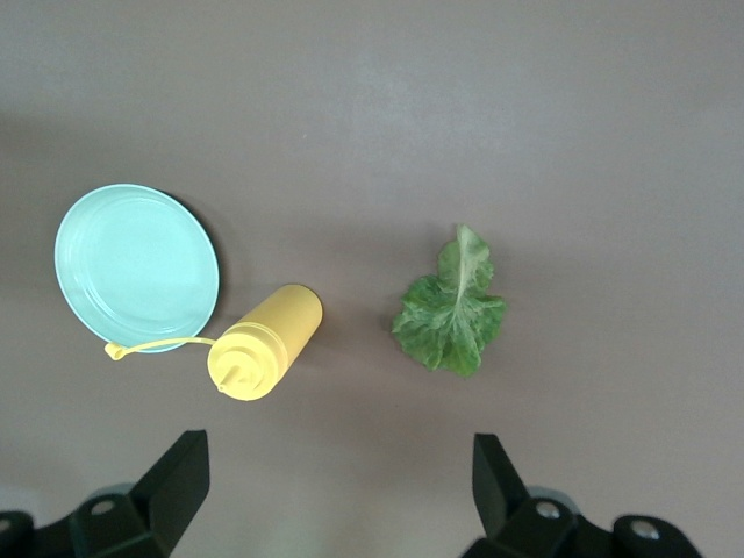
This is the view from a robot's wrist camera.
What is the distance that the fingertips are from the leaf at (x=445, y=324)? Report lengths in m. Around 0.352 meters.
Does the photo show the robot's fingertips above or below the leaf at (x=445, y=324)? Below.
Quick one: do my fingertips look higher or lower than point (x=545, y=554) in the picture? Higher.
